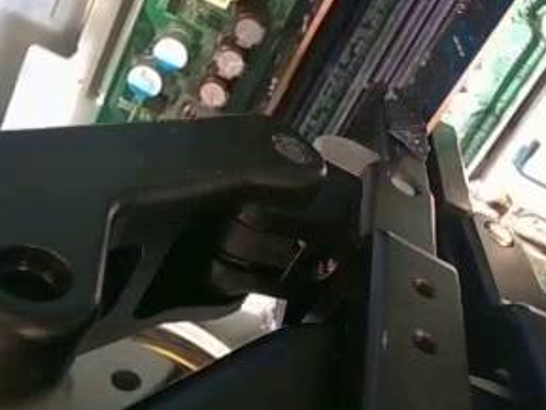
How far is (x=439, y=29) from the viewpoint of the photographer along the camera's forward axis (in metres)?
0.172

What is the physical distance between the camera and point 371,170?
123mm

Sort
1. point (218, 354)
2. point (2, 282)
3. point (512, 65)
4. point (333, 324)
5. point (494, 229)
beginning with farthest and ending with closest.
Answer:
point (218, 354)
point (512, 65)
point (494, 229)
point (333, 324)
point (2, 282)

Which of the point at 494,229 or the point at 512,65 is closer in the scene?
the point at 494,229

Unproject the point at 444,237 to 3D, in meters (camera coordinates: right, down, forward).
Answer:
(0.029, 0.005, 0.124)

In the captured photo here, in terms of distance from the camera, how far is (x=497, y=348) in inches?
3.77

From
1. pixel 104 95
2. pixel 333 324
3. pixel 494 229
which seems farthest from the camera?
pixel 104 95

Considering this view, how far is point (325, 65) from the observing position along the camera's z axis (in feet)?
0.584

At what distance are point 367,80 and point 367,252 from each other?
3.55 inches

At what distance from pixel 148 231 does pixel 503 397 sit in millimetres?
47

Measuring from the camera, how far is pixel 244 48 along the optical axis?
174 mm

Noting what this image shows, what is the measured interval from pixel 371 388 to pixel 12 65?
168 mm

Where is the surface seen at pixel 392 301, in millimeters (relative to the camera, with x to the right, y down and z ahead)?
(14, 11, 87)

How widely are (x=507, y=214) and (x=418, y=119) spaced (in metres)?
0.061

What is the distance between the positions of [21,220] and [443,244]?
6.9cm

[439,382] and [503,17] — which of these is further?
[503,17]

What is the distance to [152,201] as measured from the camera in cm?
9.1

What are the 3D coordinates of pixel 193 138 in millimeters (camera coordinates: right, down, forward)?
(-11, -9, 105)

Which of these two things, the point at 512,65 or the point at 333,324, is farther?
the point at 512,65

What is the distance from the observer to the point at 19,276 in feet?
0.246

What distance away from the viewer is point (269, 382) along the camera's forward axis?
0.257ft

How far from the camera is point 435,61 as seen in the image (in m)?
0.169
